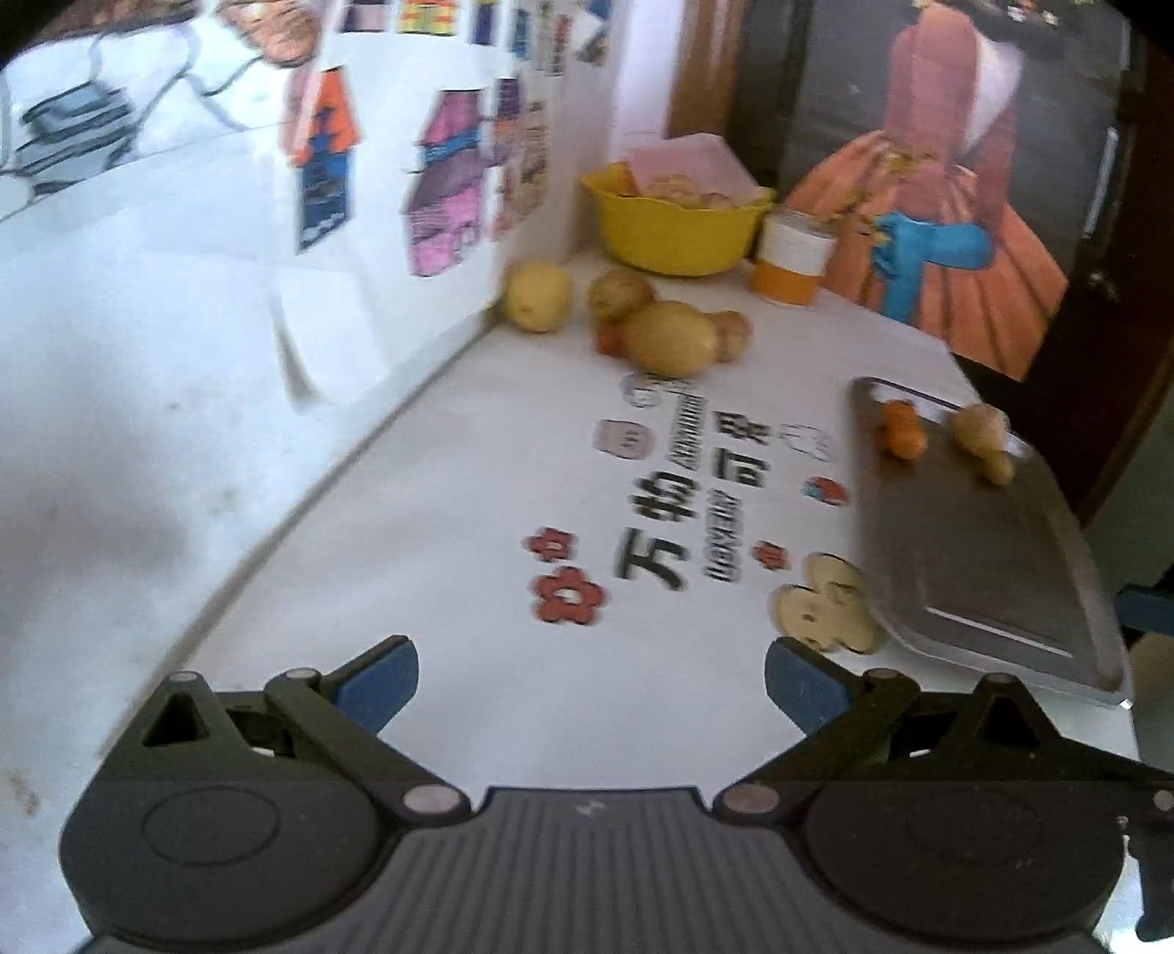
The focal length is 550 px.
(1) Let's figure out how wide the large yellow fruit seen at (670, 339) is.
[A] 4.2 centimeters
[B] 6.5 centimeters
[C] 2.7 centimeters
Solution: B
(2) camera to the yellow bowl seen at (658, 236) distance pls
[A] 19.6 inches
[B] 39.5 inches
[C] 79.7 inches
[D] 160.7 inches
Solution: A
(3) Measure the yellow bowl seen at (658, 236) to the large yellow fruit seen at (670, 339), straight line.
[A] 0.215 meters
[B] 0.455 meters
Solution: A
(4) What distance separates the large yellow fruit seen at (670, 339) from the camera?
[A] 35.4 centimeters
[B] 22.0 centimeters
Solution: A
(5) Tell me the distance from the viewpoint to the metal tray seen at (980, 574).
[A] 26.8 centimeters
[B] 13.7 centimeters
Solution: A
